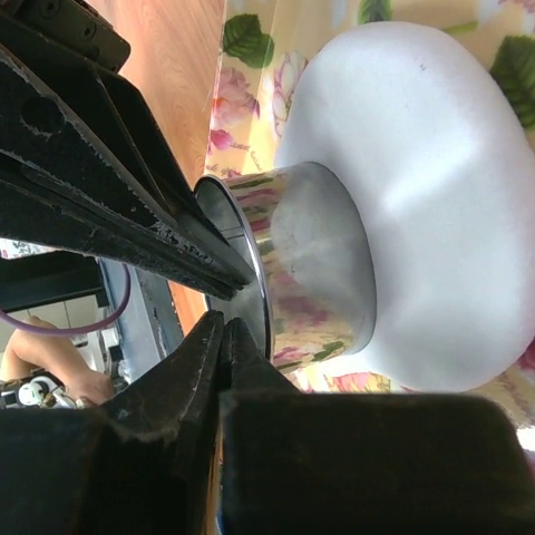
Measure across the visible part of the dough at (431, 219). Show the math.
Physical size ≈ 8.2 cm
Endpoints: (349, 32), (499, 374)
Size in the image = √((499 - 349)² + (374 - 32)²) = 373 px
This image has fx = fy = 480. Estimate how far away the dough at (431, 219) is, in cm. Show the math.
Distance from the camera = focal length × physical size / size in the image = 480 × 8.2 / 373 = 10.6 cm
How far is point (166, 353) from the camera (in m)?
0.482
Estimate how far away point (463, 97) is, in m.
0.086
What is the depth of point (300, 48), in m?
0.156
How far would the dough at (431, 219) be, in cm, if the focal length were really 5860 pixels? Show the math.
Distance from the camera = focal length × physical size / size in the image = 5860 × 8.2 / 373 = 128.8 cm
